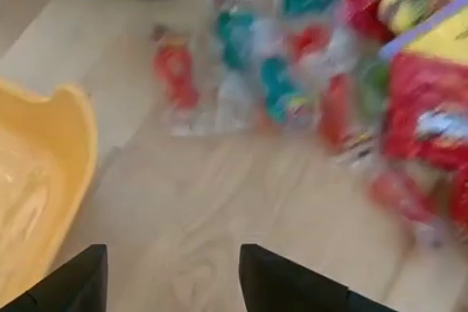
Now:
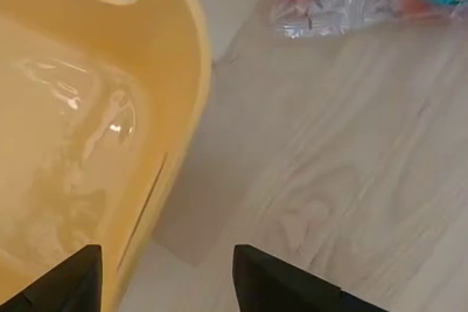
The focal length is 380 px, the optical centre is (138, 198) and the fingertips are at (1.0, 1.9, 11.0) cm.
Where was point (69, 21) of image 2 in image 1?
[1, 110]
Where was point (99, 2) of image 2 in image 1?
[20, 100]
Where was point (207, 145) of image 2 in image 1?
[113, 215]
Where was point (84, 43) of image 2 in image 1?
[13, 129]
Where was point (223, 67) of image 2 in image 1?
[126, 152]
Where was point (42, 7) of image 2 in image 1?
out of view
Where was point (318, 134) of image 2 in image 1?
[200, 211]
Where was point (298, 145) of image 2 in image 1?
[185, 219]
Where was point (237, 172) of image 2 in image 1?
[139, 237]
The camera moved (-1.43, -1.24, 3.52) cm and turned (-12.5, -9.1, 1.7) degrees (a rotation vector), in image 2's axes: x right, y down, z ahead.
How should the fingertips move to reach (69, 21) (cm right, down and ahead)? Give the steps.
In image 1: (1, 110)
Lens distortion: small
Corrected for the turn = (1, 110) rotated by (12.5, 9.1, -1.7) degrees = (55, 26)
Shift in x = 55 - 69 = -14 px
Pixels from centre = 55 - 138 = -83 px
Depth = (focal length * move right - pixels from centre * move ahead) / shift = (380 * (-1.43) - (-83) * 3.52) / (-14) = (-543.4 - (-292.16)) / (-14) = -251.24 / (-14) = 17.9 cm
Right of the camera = (x - centre x) * depth / focal length = (69 - 138) * 17.9 / 380 = -3.3 cm
Down from the camera = (y - centre y) * depth / focal length = (21 - 198) * 17.9 / 380 = -8.3 cm
Offset = (right, down, depth) - fingertips = (-3.3, -8.3, 17.9) - (1.0, 1.9, 11.0) = (-4.3, -10.2, 6.9) cm
Would the fingertips close on that exact spot? no
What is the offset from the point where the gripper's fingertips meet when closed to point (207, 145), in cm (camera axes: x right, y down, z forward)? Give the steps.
In image 1: (113, 215)
Lens distortion: small
Corrected for the turn = (113, 215) rotated by (12.5, 9.1, -1.7) degrees = (173, 131)
Shift in x = 173 - 207 = -34 px
Pixels from centre = 173 - 138 = 35 px
Depth = (focal length * move right - pixels from centre * move ahead) / shift = (380 * (-1.43) - 35 * 3.52) / (-34) = (-543.4 - 123.2) / (-34) = -666.6 / (-34) = 19.6 cm
Right of the camera = (x - centre x) * depth / focal length = (207 - 138) * 19.6 / 380 = 3.6 cm
Down from the camera = (y - centre y) * depth / focal length = (145 - 198) * 19.6 / 380 = -2.7 cm
Offset = (right, down, depth) - fingertips = (3.6, -2.7, 19.6) - (1.0, 1.9, 11.0) = (2.6, -4.6, 8.6) cm
Would the fingertips close on that exact spot? no
